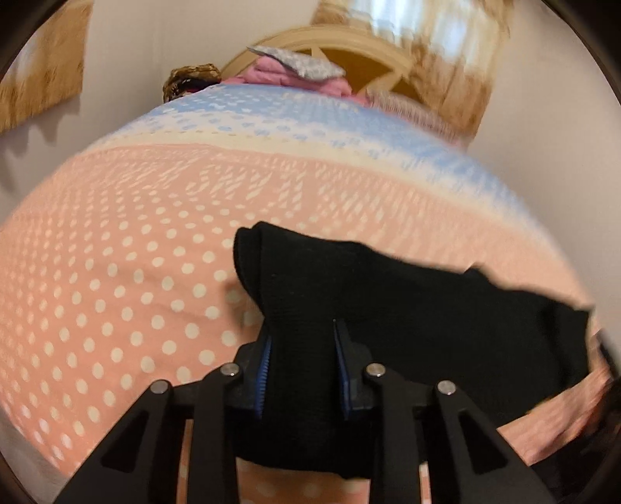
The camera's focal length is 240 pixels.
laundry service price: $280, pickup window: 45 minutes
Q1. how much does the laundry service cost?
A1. $280

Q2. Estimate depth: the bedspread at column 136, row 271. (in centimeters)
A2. That's 12.8 centimetres.

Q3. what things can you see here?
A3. gripper, black fabric, bed, bedspread, headboard, curtains, folded pink cloth

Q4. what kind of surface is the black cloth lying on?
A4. it's on a bed with a peach, white-dotted cover.

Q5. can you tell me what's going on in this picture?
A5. a gripper is positioned at a piece of black fabric on a bed, with a headboard and curtains in the background.

